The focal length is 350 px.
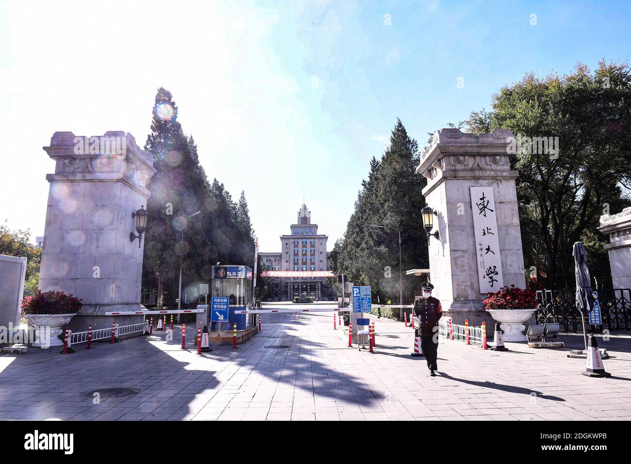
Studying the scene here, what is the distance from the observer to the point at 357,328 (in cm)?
1387

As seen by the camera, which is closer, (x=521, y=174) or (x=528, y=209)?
(x=521, y=174)

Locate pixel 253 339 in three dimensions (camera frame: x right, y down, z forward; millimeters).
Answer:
(-2770, 4796, 15359)

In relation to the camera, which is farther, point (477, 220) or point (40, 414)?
point (477, 220)

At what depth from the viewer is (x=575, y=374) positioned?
25.4 feet

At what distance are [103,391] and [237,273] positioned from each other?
32.2ft

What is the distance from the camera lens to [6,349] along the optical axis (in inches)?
444

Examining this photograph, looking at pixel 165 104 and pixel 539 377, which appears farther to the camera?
pixel 165 104

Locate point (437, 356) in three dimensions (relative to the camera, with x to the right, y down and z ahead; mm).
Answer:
(3695, 3768, 10469)

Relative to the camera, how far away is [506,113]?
847 inches

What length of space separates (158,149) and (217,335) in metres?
24.1

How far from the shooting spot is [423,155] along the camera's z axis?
17.9 metres

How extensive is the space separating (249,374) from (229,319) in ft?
20.7

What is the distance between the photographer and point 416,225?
30.4 metres

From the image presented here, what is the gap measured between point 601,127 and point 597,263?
65.5 feet

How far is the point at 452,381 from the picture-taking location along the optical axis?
7234 mm

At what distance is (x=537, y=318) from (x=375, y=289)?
18.4m

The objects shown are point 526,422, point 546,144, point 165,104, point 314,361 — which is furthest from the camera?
point 165,104

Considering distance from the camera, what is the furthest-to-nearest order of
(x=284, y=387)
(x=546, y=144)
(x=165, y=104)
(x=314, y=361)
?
(x=165, y=104), (x=546, y=144), (x=314, y=361), (x=284, y=387)

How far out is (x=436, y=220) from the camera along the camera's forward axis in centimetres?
1667

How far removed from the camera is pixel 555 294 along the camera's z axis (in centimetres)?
2064

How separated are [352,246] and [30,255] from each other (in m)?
38.5

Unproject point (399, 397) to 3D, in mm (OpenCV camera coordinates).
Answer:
(1457, 2885, 6020)
